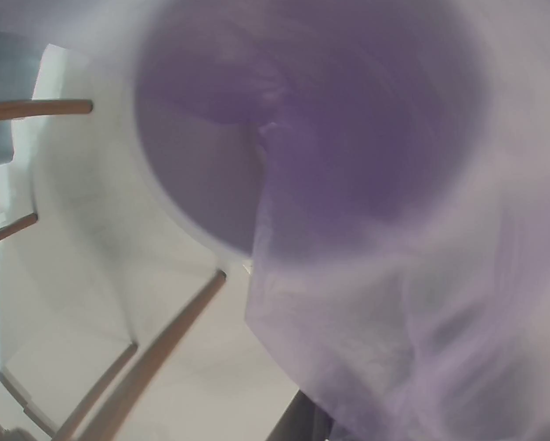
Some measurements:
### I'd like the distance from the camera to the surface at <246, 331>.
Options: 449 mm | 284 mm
449 mm

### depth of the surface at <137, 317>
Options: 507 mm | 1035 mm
507 mm

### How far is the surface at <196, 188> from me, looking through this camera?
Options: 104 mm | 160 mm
160 mm

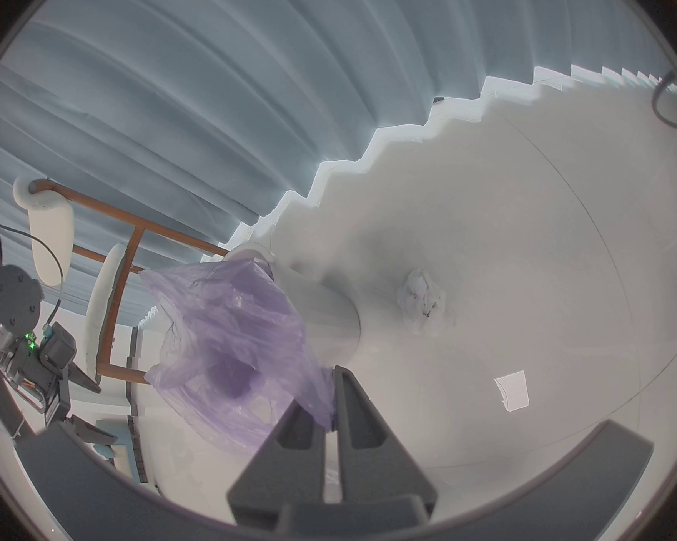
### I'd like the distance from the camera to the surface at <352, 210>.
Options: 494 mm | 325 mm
494 mm

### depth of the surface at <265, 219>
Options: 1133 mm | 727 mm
727 mm

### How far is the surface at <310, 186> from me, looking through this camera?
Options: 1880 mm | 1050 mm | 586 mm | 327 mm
586 mm

